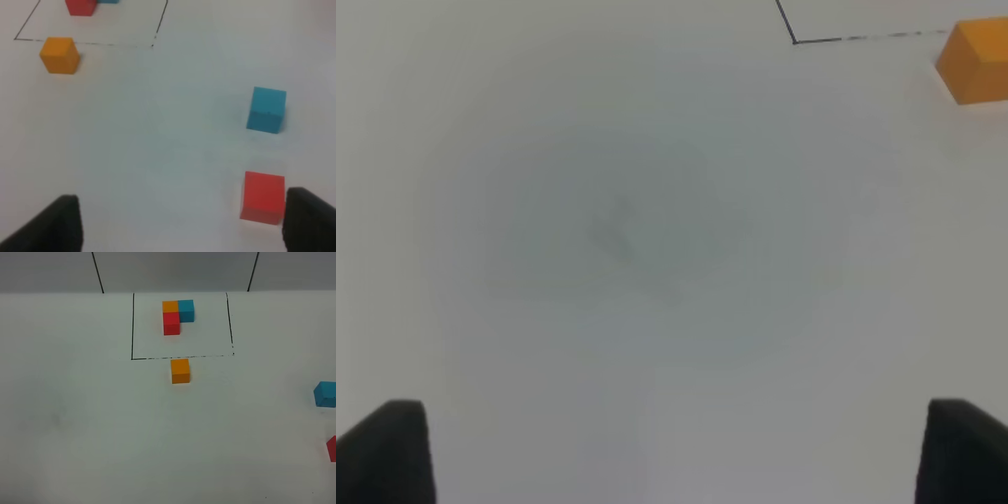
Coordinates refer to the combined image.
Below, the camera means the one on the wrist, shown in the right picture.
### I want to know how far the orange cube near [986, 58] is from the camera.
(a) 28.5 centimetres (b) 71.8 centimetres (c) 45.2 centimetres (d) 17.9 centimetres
(c)

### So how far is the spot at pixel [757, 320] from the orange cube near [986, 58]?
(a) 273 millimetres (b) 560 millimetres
(a)

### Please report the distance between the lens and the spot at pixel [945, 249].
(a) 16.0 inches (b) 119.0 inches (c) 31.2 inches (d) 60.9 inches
(a)

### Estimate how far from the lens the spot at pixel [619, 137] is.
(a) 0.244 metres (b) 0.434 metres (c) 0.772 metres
(b)

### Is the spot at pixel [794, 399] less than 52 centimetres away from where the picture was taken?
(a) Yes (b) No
(a)

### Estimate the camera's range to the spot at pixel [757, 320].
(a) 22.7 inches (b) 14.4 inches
(b)

